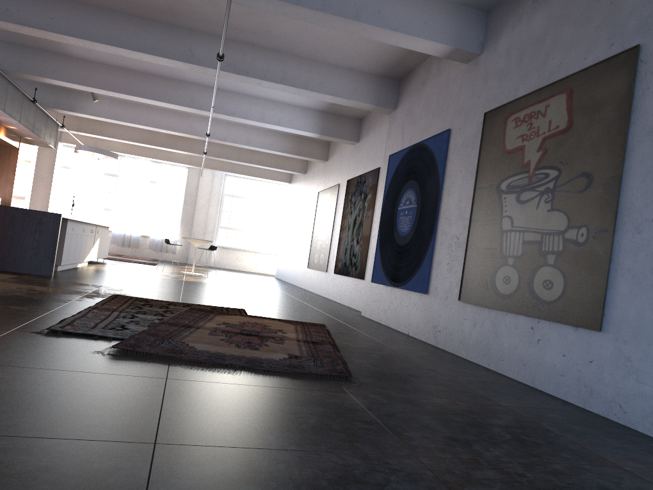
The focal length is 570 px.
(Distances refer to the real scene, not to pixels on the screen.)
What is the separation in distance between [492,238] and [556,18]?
2133mm

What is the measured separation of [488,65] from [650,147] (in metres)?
2.93

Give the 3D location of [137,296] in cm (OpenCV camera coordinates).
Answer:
(-251, 68, 762)

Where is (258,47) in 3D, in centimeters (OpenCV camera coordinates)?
(-106, -307, 892)

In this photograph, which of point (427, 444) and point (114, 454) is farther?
point (427, 444)

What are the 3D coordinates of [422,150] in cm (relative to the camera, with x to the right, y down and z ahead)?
(135, -133, 797)

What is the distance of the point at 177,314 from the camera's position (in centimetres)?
607

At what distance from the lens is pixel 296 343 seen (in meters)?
5.09

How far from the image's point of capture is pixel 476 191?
20.3 feet

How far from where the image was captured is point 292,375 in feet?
12.7

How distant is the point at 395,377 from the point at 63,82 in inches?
377

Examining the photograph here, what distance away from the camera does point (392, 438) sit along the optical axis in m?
2.70

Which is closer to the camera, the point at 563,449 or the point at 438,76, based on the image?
the point at 563,449

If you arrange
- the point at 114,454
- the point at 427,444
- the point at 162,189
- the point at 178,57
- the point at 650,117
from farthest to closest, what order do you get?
the point at 162,189 > the point at 178,57 > the point at 650,117 > the point at 427,444 > the point at 114,454

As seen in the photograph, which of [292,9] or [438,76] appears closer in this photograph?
[292,9]

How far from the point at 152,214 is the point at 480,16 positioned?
59.0 feet

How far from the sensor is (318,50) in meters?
8.68

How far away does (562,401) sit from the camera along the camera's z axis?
4.24 meters

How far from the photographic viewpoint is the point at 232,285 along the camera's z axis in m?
12.8

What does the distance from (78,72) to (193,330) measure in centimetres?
801

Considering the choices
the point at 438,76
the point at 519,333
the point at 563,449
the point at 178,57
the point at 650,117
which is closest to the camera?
the point at 563,449

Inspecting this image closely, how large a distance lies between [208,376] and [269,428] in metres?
1.00

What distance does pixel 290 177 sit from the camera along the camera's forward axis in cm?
2072
